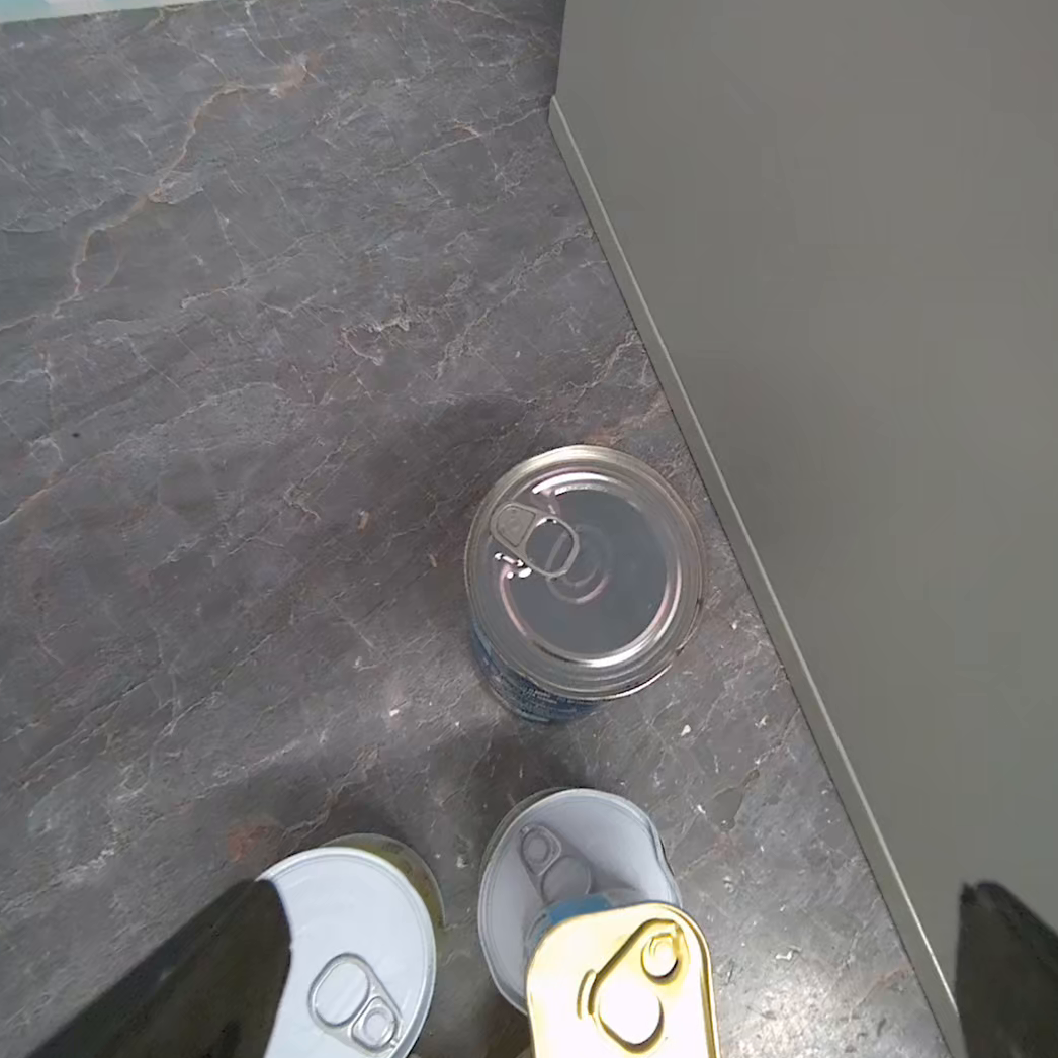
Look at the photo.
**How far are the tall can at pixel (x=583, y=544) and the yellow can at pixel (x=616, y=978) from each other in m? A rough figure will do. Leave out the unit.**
0.13

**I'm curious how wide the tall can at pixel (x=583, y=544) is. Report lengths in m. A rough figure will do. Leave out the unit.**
0.08

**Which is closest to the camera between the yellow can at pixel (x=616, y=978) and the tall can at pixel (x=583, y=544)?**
yellow can

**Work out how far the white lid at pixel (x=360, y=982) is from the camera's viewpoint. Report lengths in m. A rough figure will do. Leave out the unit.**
0.23

